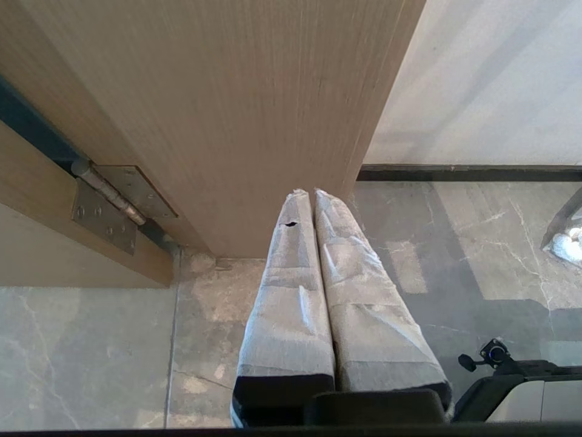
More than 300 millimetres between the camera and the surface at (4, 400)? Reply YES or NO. YES
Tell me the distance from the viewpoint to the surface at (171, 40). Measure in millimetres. roughly 206 millimetres
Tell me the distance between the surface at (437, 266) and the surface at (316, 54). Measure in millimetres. roughly 563 millimetres
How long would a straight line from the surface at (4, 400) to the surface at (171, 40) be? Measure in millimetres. roughly 668 millimetres
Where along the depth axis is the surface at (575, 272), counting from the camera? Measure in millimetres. roughly 698 millimetres
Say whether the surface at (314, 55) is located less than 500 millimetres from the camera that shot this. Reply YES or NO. YES
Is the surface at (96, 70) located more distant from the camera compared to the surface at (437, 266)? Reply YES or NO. NO
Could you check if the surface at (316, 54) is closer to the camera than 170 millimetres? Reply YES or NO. NO
